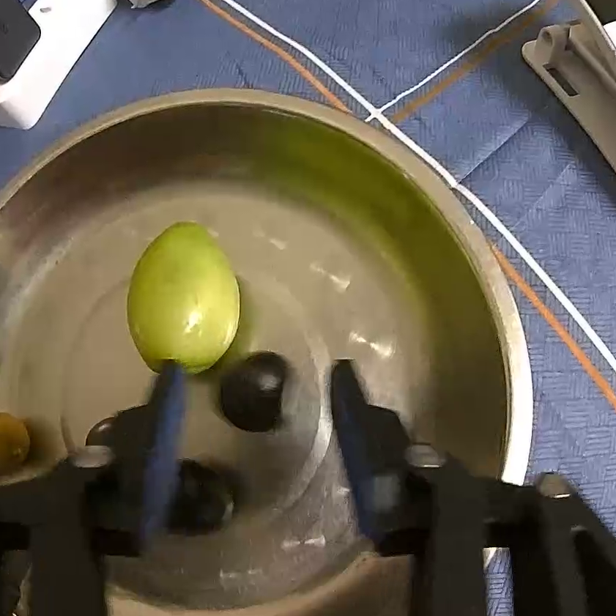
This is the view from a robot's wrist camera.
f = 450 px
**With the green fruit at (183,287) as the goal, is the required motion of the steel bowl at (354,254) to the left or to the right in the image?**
left

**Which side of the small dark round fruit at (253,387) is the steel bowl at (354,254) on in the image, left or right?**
right

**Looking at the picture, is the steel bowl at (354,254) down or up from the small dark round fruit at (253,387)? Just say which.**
up

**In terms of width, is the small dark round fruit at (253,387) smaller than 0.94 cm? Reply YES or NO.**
NO

